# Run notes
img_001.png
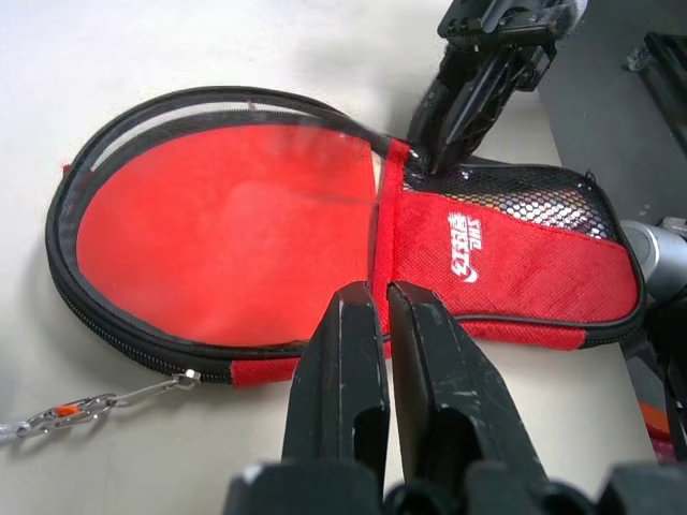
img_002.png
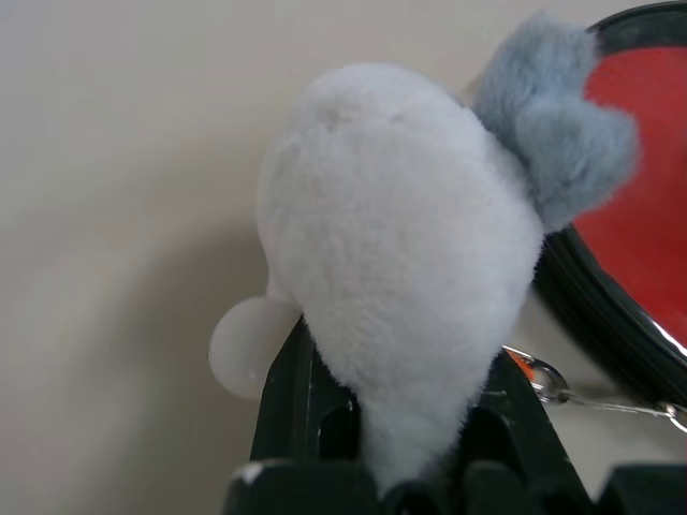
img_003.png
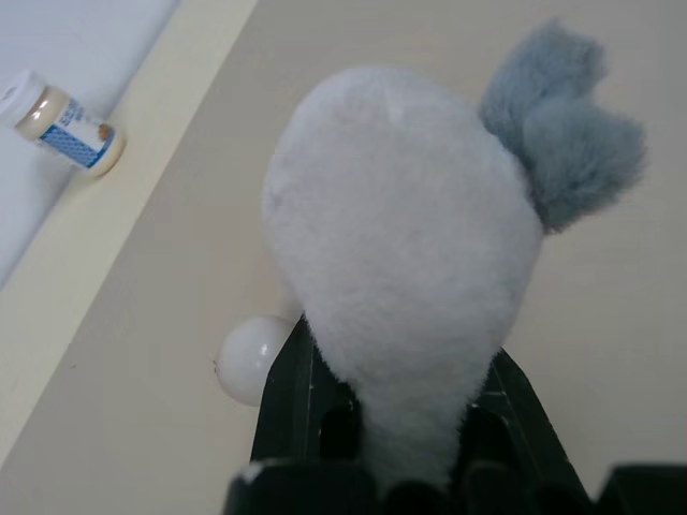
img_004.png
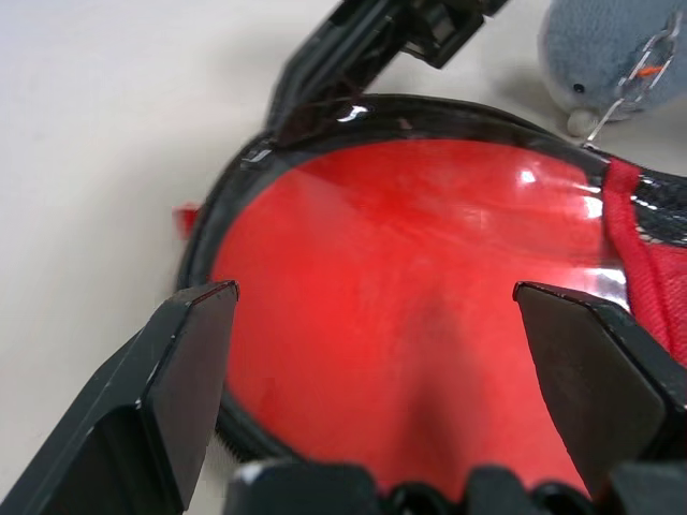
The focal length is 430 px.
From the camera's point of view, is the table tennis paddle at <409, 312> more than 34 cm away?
No.

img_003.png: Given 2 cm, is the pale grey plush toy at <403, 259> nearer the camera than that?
No.

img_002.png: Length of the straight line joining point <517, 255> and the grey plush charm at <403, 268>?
They're about 1.7 cm apart.

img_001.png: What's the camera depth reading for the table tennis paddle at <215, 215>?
Close to 19.5 cm.

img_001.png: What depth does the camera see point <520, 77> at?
Estimated at 21.4 cm.

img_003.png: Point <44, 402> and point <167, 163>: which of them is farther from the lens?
Point <167, 163> is further.

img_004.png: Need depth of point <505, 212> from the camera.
Roughly 17.1 cm from the viewpoint.

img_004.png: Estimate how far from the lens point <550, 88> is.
It's about 23.1 cm away.

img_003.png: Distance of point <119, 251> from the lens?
Somewhere near 32.7 cm.

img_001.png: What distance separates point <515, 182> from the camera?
23.5 cm, roughly.

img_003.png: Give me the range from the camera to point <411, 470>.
Roughly 6.2 cm.

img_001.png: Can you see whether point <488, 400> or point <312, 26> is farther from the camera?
Probably point <312, 26>.

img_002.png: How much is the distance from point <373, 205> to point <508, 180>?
~2.1 cm

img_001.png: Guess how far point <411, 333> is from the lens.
It's about 7.4 cm away.

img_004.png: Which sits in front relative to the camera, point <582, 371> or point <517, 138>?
It looks like point <582, 371> is nearer.

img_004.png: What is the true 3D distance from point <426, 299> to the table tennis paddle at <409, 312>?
approx 0.8 cm

